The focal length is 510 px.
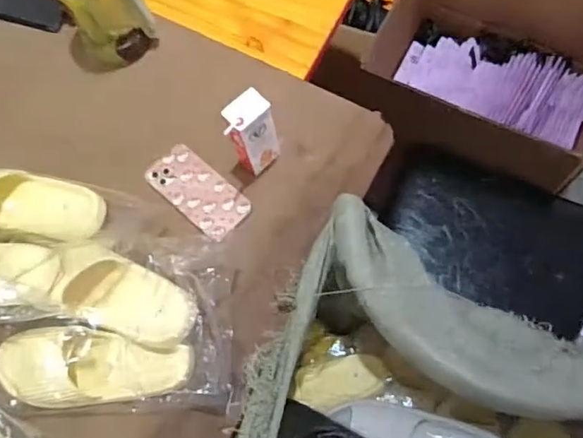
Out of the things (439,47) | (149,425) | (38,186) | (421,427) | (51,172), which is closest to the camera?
(421,427)

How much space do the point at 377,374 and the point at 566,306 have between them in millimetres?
386

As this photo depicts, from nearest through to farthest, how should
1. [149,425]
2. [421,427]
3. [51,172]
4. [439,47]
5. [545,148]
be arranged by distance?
1. [421,427]
2. [149,425]
3. [545,148]
4. [51,172]
5. [439,47]

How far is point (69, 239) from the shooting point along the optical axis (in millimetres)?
716

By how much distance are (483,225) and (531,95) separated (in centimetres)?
35.0

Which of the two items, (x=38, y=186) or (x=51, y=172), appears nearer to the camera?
(x=38, y=186)

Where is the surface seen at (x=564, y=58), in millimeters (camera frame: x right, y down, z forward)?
(589, -338, 1118)

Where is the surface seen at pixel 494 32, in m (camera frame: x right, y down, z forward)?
(0.461, -0.414, 1.190)

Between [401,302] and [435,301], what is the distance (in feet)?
0.146

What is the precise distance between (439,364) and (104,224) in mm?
500

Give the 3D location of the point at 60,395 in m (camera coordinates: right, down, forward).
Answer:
(-0.294, 0.228, 0.650)

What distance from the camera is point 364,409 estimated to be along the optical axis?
0.644 meters

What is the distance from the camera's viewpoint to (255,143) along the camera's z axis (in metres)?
0.726

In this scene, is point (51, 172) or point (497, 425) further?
point (51, 172)

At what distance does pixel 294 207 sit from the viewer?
2.596 ft

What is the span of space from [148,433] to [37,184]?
0.391 m

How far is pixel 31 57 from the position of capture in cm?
94.4

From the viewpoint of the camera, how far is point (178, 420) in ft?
2.162

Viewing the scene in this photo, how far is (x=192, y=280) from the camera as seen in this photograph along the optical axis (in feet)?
1.982

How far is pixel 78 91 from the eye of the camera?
995 mm

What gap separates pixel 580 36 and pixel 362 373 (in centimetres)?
85.3

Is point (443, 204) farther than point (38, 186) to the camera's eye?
Yes

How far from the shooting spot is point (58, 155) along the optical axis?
1.009 metres
